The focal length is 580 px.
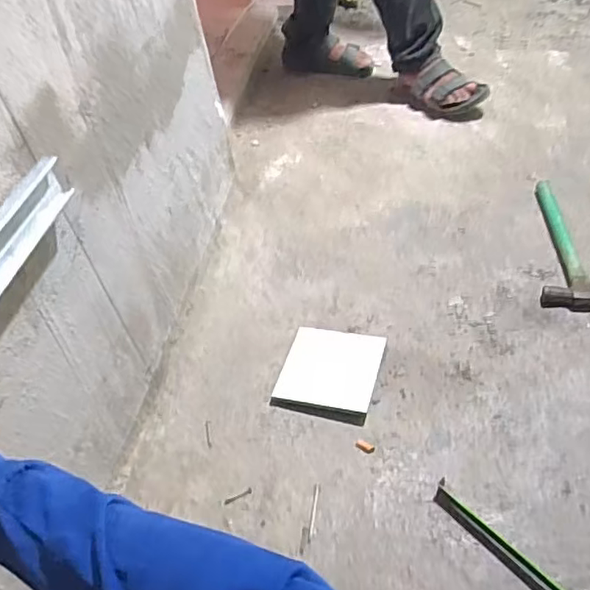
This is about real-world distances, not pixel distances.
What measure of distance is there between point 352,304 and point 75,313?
49.4 centimetres

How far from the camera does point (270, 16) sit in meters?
1.931

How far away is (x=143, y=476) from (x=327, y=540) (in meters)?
0.285

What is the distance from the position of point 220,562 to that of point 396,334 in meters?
0.706

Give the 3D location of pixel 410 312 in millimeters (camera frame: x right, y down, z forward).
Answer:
(204, 30, 1029)

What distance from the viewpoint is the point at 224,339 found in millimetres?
1032

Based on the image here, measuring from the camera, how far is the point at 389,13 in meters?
1.407

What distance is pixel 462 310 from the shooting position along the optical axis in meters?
1.020

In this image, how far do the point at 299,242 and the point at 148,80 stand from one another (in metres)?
0.442

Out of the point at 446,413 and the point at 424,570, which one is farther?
the point at 446,413

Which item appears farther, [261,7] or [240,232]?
[261,7]

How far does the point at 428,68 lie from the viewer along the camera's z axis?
1.485 m

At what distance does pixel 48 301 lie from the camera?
0.684 meters

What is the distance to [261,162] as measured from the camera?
1.416 metres

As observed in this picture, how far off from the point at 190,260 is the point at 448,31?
129.2 cm

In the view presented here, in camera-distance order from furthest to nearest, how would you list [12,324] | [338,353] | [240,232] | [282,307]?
[240,232], [282,307], [338,353], [12,324]

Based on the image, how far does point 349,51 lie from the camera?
169.9 cm

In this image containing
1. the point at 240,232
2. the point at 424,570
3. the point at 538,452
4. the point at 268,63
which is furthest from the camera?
the point at 268,63

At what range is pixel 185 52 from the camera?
103.6cm

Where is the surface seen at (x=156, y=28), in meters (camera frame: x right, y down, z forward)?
(-0.218, -0.419, 0.918)

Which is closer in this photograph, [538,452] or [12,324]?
[12,324]

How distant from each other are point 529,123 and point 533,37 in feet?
1.730

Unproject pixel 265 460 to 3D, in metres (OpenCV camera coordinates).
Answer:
(-0.043, 0.243, 0.856)
